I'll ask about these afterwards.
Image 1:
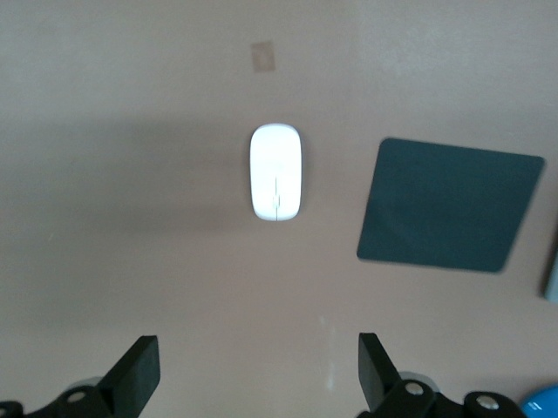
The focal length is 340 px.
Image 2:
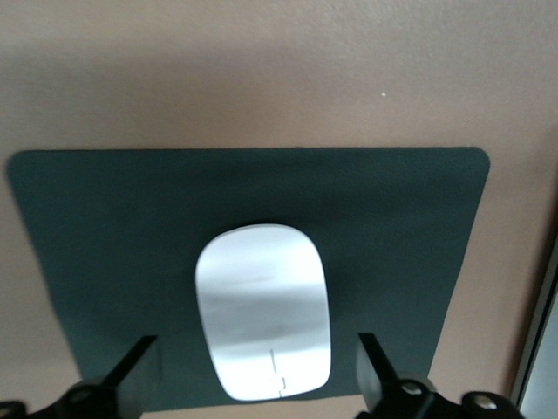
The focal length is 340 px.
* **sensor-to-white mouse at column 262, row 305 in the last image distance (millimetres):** 153
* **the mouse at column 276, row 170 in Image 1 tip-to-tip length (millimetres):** 116
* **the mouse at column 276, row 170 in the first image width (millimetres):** 61
